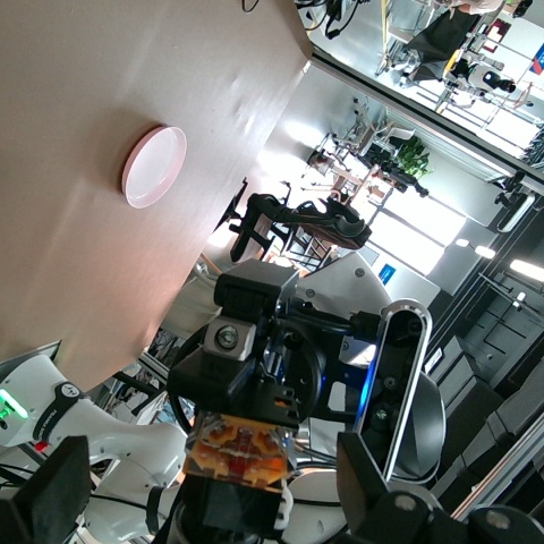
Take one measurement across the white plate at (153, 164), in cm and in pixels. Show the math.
True size ≈ 18.5 cm
Edge pixels: (132, 206), (172, 127)
Size in the image = √((172 - 132)² + (206 - 127)²) = 89 px
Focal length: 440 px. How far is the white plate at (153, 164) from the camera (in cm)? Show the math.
Depth = focal length × true size / size in the image = 440 × 18.5 / 89 = 91.5 cm
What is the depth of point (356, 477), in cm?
12.2
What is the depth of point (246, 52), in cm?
100.0
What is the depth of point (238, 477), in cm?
20.5
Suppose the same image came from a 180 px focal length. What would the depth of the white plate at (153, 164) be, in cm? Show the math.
Depth = focal length × true size / size in the image = 180 × 18.5 / 89 = 37.4 cm
